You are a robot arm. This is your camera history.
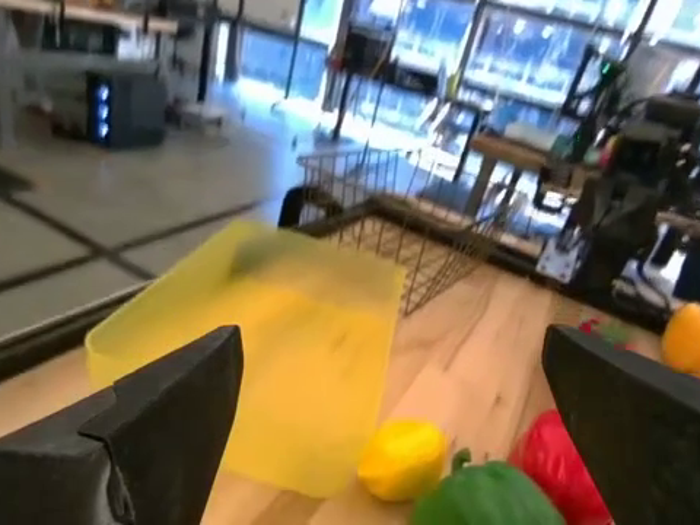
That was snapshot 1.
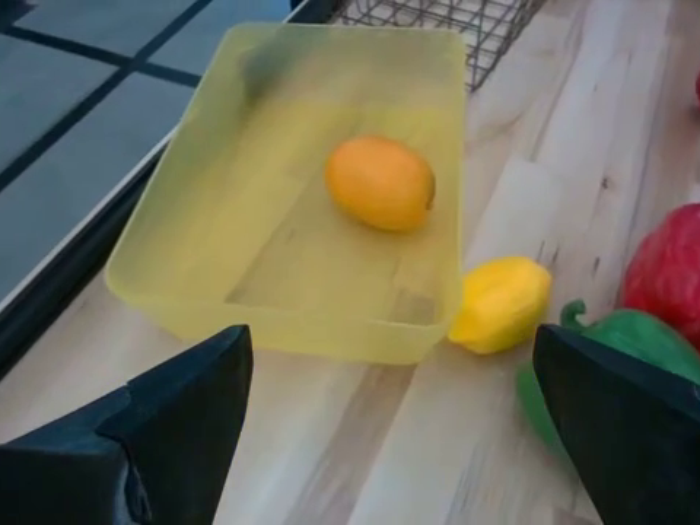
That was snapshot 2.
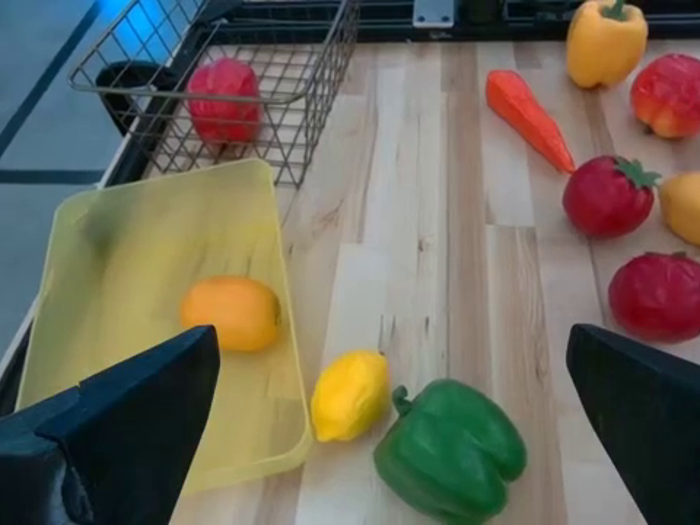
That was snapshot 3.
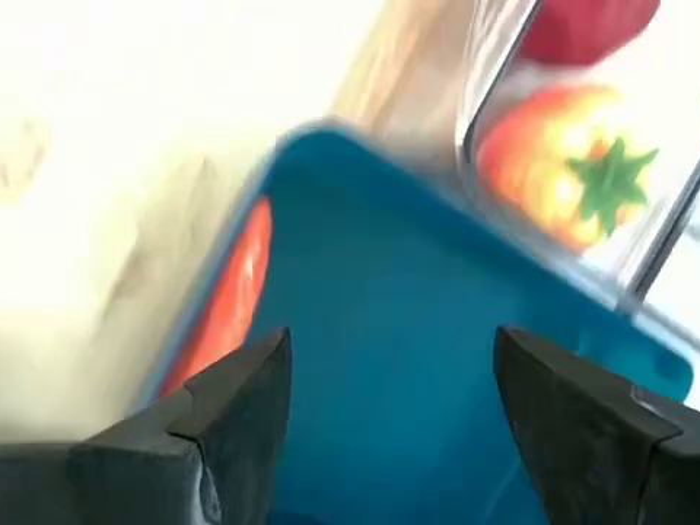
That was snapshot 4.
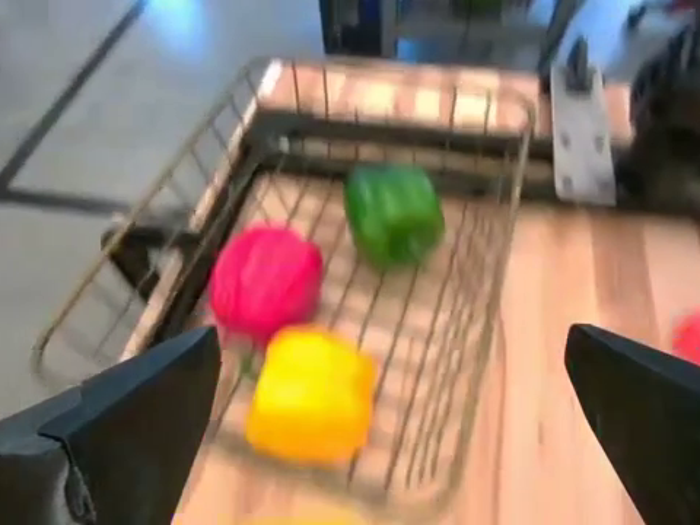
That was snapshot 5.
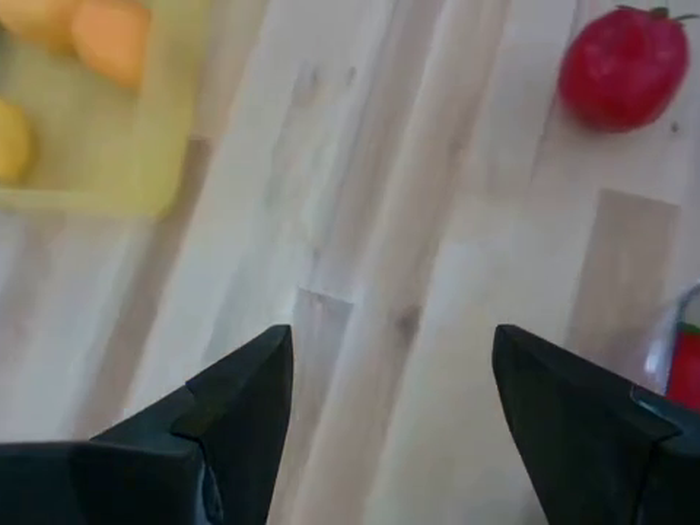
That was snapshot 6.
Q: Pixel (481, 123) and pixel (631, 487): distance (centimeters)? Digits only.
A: 29.1
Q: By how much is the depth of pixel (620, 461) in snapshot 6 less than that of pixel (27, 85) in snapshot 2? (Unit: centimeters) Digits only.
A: 186.3
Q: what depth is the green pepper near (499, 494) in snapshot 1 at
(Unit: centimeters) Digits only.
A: 24.7
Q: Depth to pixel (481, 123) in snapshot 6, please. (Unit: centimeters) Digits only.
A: 31.9
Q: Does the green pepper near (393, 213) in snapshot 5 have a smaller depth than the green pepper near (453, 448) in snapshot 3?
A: No
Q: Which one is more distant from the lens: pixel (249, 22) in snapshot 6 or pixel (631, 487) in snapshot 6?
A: pixel (249, 22) in snapshot 6
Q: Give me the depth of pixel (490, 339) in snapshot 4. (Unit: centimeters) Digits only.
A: 28.6
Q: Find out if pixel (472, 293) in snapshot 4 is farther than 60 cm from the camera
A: No
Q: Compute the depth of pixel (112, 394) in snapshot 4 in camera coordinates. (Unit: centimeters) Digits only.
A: 21.7
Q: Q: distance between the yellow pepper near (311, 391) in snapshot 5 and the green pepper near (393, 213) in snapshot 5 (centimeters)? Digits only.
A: 14.7
